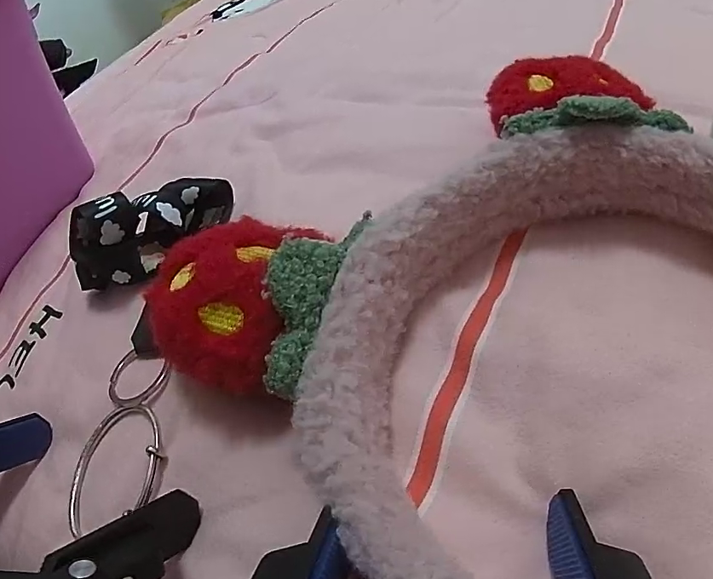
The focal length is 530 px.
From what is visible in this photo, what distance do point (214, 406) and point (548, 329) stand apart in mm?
103

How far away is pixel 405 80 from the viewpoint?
267mm

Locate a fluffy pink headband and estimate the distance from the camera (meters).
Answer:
(619, 284), 0.134 meters

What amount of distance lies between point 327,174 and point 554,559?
7.03 inches

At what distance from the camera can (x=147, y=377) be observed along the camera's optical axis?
0.592ft

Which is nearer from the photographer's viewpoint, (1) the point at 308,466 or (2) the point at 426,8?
(1) the point at 308,466

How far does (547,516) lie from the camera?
0.10 meters

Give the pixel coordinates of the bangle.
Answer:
(117,467)

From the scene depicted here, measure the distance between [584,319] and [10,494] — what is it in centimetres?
22.5

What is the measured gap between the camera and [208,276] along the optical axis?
146 millimetres

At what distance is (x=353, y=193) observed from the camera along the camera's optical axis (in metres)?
0.21

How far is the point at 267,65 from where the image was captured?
1.170 ft

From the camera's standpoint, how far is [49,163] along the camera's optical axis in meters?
0.32

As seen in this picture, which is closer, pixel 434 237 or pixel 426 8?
pixel 434 237

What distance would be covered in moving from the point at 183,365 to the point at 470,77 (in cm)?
19.6

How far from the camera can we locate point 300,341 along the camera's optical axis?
0.14m

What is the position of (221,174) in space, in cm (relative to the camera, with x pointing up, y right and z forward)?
(6.0, -7.0, 26.0)

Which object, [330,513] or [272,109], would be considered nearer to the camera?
[330,513]

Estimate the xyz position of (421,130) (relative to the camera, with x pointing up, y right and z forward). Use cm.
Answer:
(7.1, 2.6, 22.5)
